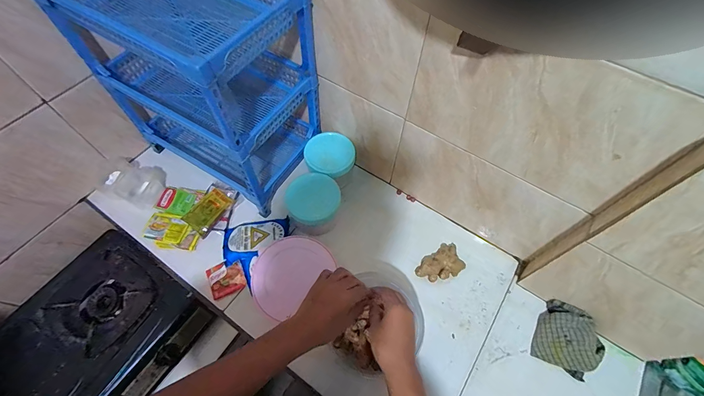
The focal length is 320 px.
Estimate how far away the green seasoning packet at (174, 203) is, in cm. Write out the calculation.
Edge pixels: (161, 194), (191, 208)
True span ≈ 8.4 cm
Span in the image = √((191 - 161)² + (208 - 194)²) = 33 px
Depth = focal length · true span / span in the image = 320 · 8.4 / 33 = 81.5 cm
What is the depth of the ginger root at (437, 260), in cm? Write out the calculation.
Edge pixels: (416, 275), (456, 246)
True span ≈ 11.6 cm
Span in the image = √((456 - 416)² + (275 - 246)²) = 49 px
Depth = focal length · true span / span in the image = 320 · 11.6 / 49 = 75.8 cm
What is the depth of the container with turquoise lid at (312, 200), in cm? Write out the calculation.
Edge pixels: (312, 172), (312, 235)
True span ≈ 15.6 cm
Span in the image = 235 - 172 = 63 px
Depth = focal length · true span / span in the image = 320 · 15.6 / 63 = 79.2 cm
